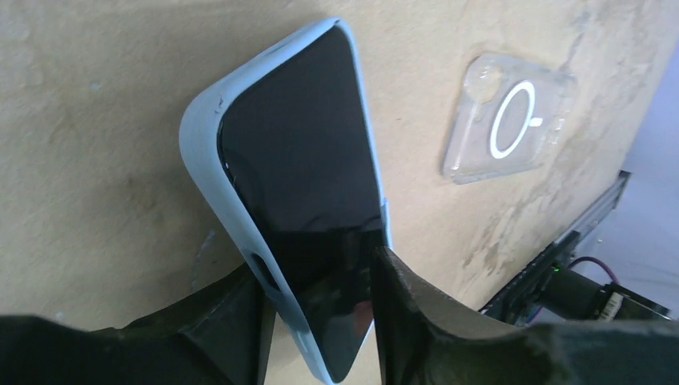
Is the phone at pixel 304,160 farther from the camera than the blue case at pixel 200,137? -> Yes
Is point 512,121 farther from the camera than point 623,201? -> No
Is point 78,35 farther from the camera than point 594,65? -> No
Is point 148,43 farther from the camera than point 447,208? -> No
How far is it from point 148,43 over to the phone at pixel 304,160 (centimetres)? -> 5.3
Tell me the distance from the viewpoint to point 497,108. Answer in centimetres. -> 22.3
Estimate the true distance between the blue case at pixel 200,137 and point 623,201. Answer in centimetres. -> 77.6
